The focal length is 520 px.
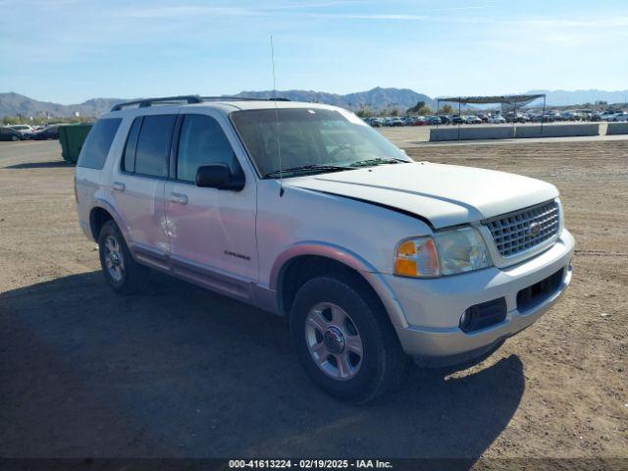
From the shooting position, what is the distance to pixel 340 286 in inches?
130

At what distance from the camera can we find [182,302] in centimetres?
568

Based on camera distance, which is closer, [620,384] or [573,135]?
[620,384]

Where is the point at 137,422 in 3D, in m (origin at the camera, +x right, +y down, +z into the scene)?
(-1.16, 1.23, 3.42)

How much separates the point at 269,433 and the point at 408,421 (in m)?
0.89

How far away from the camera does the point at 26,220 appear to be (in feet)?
35.5

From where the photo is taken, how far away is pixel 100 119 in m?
6.07

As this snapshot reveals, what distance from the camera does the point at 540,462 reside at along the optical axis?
2934mm

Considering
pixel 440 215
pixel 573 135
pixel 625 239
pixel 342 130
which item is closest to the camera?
pixel 440 215

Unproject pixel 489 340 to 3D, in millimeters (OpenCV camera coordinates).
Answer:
(1047, 630, 3115)

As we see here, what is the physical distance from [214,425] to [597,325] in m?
3.48

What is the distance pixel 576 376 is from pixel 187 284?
4288 mm

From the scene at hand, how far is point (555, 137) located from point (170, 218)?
32.9 metres

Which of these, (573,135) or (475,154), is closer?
(475,154)

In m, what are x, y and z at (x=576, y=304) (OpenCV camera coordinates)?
(2.60, 0.69, 5.17)

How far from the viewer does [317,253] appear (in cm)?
340

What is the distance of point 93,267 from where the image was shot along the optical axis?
7.15m

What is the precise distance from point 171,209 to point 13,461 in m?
2.32

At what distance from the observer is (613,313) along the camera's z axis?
4.92 metres

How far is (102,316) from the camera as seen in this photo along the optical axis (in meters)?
5.35

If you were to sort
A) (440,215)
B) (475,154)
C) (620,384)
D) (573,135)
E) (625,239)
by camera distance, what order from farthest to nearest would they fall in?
(573,135), (475,154), (625,239), (620,384), (440,215)

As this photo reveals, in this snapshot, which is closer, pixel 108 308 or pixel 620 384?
pixel 620 384

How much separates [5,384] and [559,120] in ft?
272
